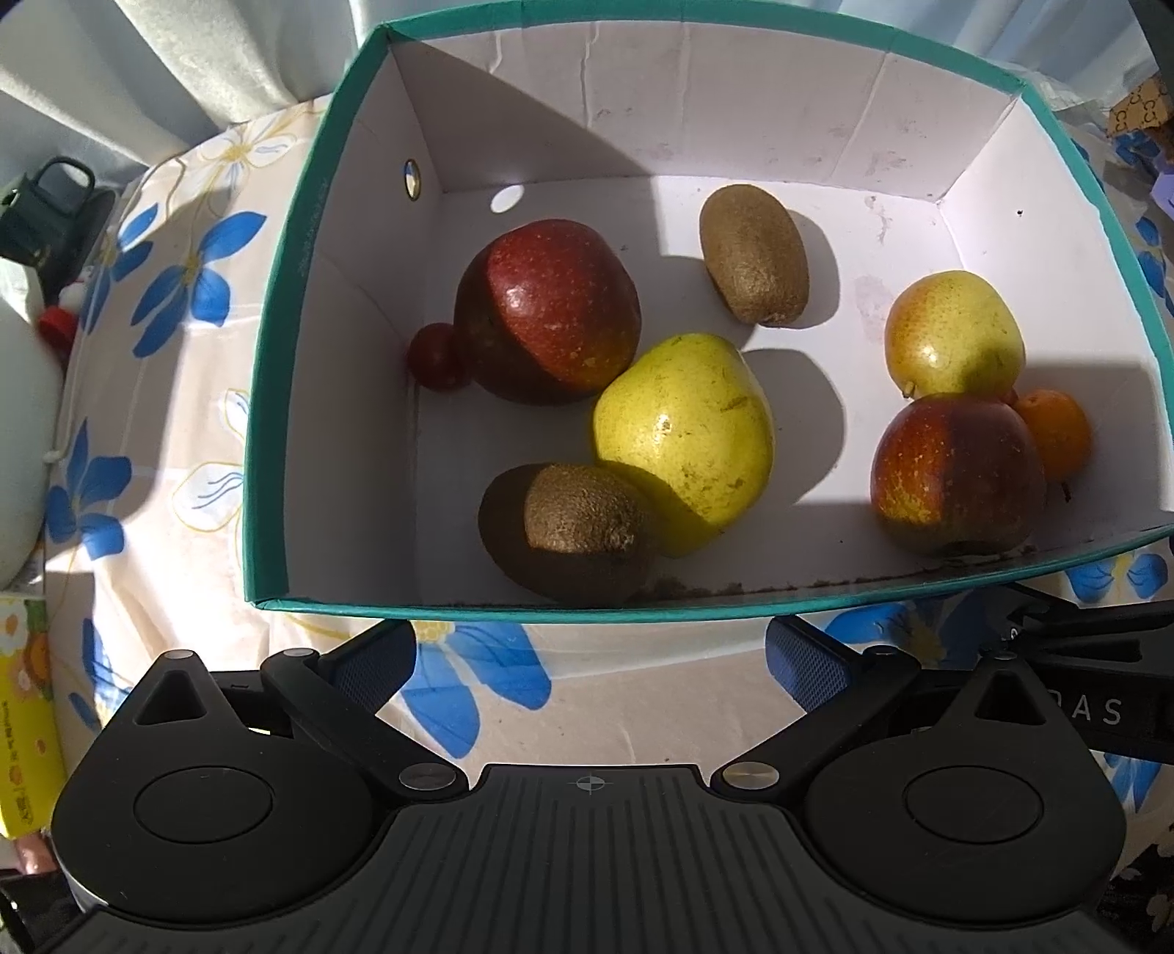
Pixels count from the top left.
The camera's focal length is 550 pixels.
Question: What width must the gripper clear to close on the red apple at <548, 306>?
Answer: Around 6.0 cm.

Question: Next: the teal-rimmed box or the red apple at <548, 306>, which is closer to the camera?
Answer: The red apple.

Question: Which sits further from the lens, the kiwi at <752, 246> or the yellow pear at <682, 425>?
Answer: The kiwi.

